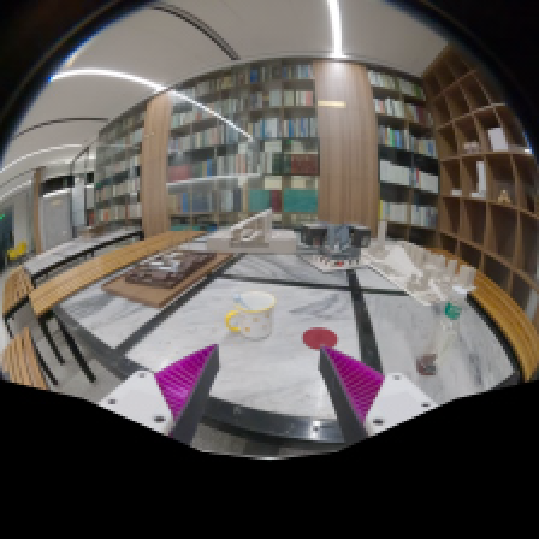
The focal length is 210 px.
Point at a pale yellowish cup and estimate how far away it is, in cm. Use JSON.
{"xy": [249, 314], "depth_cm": 47.3}
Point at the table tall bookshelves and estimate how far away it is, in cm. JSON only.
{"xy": [253, 150], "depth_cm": 238.7}
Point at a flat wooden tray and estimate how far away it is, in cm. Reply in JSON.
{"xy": [169, 273], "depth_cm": 77.3}
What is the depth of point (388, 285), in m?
0.792
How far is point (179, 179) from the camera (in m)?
2.721
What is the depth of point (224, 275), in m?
0.903
